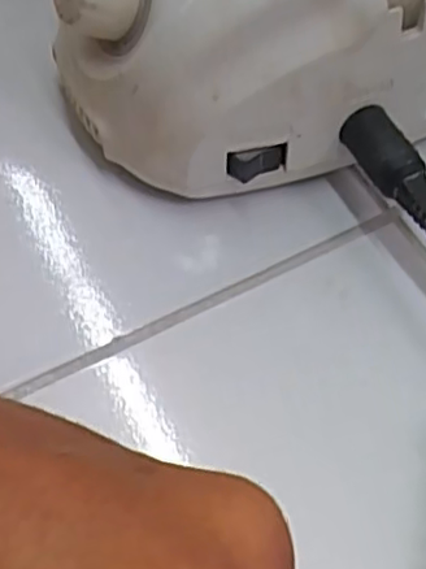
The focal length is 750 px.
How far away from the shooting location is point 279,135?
0.220m

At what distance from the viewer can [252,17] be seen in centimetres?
19.7

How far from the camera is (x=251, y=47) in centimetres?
19.9

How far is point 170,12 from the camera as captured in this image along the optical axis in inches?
8.02

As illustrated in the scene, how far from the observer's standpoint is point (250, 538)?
0.126 metres

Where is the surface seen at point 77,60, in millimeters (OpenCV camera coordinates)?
(-43, -71, 234)

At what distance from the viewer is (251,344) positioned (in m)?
0.222

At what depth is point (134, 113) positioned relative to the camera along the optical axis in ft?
0.722

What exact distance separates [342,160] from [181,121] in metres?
0.058

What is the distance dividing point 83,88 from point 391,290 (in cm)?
11.5

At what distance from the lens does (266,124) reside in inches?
8.48

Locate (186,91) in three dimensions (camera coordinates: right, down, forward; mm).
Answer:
(-7, -54, 207)

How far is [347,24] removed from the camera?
20.0 cm

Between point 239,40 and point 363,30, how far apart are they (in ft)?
0.115

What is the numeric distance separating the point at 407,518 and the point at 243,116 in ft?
0.385

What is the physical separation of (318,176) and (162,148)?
5.6 cm

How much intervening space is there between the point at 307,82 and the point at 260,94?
0.014 m

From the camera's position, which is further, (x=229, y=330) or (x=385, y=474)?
(x=229, y=330)

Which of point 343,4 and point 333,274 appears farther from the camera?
point 333,274

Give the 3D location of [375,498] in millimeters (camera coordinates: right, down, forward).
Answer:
(43, 56, 201)

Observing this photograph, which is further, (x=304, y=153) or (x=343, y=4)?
(x=304, y=153)
